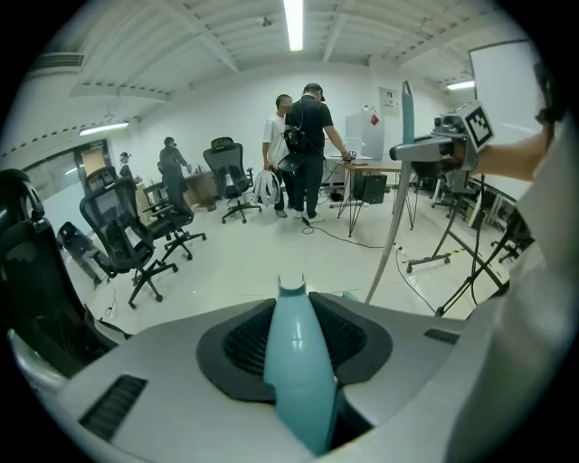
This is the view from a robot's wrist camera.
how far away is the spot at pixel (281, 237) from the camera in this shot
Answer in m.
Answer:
1.54
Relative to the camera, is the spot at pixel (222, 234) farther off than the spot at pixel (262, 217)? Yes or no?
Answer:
No.
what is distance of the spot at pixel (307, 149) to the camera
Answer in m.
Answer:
1.25
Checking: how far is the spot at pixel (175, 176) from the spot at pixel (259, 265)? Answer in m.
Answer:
1.34
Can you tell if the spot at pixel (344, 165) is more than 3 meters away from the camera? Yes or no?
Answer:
No.
